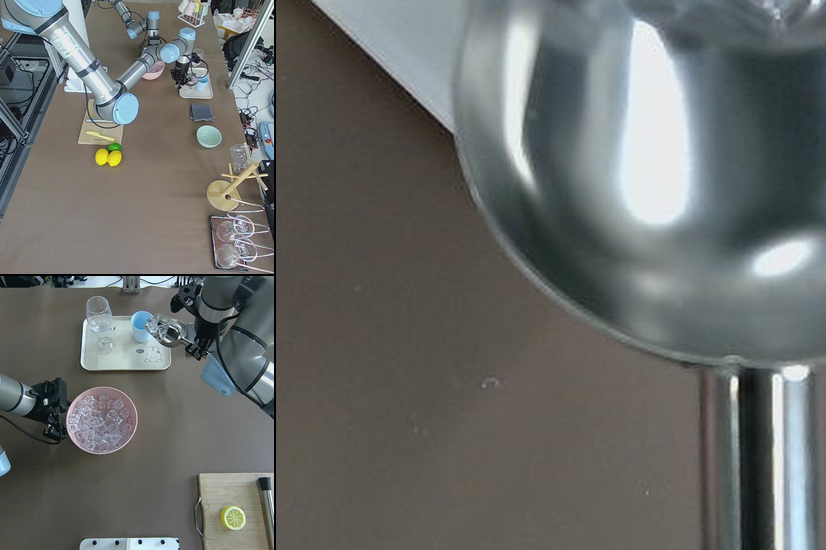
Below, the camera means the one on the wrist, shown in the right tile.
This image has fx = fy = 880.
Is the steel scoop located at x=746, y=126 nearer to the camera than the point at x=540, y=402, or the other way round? Checking the point at x=540, y=402 against the steel scoop located at x=746, y=126, the one with less depth is the steel scoop located at x=746, y=126.
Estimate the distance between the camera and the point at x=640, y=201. Seen from the camera, the point at x=640, y=201 lies at a depth of 0.140 meters.
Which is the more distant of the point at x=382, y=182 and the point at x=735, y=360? Looking at the point at x=382, y=182 and the point at x=735, y=360, the one further back is the point at x=382, y=182.
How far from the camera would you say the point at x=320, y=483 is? Judging by eye, the point at x=320, y=483 is 0.307 meters from the camera.
